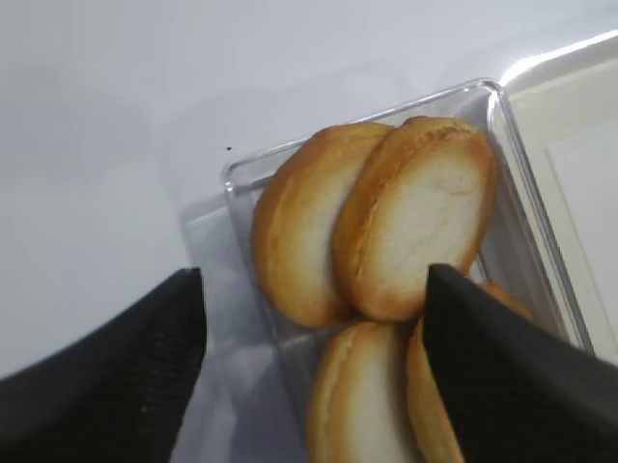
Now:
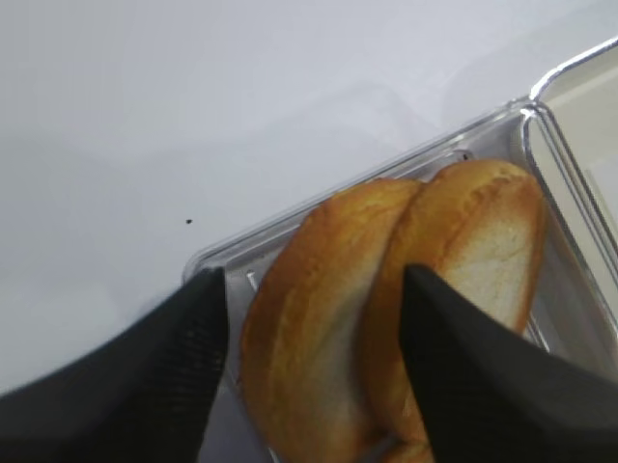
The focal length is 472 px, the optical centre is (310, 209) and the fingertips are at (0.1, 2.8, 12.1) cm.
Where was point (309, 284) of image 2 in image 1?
[303, 174]
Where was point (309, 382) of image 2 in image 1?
[295, 244]
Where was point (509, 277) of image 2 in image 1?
[458, 212]
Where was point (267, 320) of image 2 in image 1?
[274, 193]
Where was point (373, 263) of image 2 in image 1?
[352, 174]
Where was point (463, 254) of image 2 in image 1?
[414, 175]
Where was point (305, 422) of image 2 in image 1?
[290, 274]
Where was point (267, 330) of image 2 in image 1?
[273, 200]
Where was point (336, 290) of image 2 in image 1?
[323, 185]
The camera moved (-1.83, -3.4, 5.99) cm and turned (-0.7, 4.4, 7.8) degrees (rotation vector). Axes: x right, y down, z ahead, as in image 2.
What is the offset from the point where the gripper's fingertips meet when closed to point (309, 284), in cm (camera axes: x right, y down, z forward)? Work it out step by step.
In image 1: (303, 174)
Lens distortion: small
Corrected for the turn = (303, 174) rotated by (0.7, -4.4, -7.8) degrees = (262, 172)
Shift in y = 172 - 284 = -112 px
Pixels from centre = 172 - 209 = -37 px
Depth = (focal length · move down - pixels from centre · move ahead) / shift = (472 · (-3.4) - (-37) · 5.99) / (-112) = (-1604.8 - (-221.63)) / (-112) = -1383.17 / (-112) = 12.3 cm
Right of the camera = (x - centre x) · depth / focal length = (309 - 310) · 12.3 / 472 = 0.0 cm
Down from the camera = (y - centre y) · depth / focal length = (284 - 209) · 12.3 / 472 = 2.0 cm
Offset = (right, down, depth) - fingertips = (0.0, 2.0, 12.3) - (0.1, 2.8, 12.1) = (-0.1, -0.8, 0.2) cm
Between the fingers? yes
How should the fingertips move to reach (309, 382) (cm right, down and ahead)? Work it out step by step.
In image 1: (295, 244)
Lens distortion: small
Corrected for the turn = (295, 244) rotated by (0.7, -4.4, -7.8) degrees = (263, 243)
Shift in y = 243 - 382 = -139 px
Pixels from centre = 243 - 209 = 34 px
Depth = (focal length · move down - pixels from centre · move ahead) / shift = (472 · (-3.4) - 34 · 5.99) / (-139) = (-1604.8 - 203.66) / (-139) = -1808.46 / (-139) = 13.0 cm
Right of the camera = (x - centre x) · depth / focal length = (309 - 310) · 13.0 / 472 = 0.0 cm
Down from the camera = (y - centre y) · depth / focal length = (382 - 209) · 13.0 / 472 = 4.8 cm
Offset = (right, down, depth) - fingertips = (0.0, 4.8, 13.0) - (0.1, 2.8, 12.1) = (-0.1, 2.0, 0.9) cm
Between the fingers? no
